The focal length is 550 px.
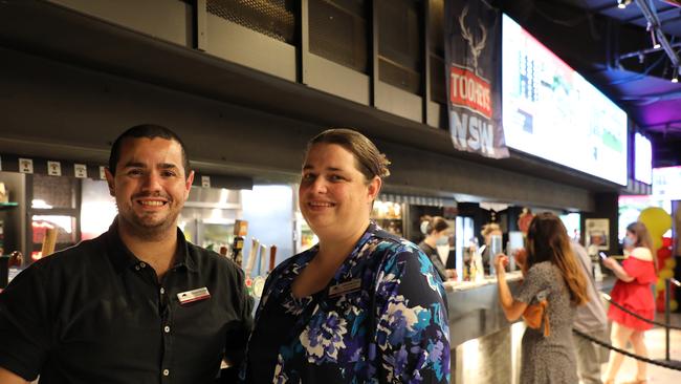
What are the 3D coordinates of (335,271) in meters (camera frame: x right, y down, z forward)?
(-0.01, 0.21, 1.45)

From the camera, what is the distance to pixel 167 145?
1.48 metres

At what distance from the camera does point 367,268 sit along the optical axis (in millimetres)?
1347

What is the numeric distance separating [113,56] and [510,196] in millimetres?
5388

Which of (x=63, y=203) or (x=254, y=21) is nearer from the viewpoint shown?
(x=254, y=21)

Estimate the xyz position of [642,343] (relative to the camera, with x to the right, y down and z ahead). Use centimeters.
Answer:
(314, 158, 571)

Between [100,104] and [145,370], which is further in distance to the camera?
[100,104]

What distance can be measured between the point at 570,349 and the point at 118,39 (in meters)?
2.85

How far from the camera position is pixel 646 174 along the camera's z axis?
32.5 ft

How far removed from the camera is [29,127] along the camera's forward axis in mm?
2307

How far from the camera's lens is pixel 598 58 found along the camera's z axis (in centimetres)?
703

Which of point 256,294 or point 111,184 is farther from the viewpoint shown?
point 256,294

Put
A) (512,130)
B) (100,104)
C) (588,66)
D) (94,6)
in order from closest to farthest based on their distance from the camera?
(94,6)
(100,104)
(512,130)
(588,66)

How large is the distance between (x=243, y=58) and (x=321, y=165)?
117 cm

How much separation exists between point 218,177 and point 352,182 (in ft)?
8.23

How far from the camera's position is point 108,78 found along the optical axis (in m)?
2.56

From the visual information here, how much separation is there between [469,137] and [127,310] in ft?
9.98

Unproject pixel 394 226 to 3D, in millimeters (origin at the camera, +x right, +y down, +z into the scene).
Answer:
(901, 569, 9164)

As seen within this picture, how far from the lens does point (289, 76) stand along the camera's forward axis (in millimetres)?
2682

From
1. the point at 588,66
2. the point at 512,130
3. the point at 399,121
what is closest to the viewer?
the point at 399,121

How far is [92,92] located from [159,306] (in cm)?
149

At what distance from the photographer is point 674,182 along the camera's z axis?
11641 millimetres

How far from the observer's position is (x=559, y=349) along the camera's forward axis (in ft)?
10.3
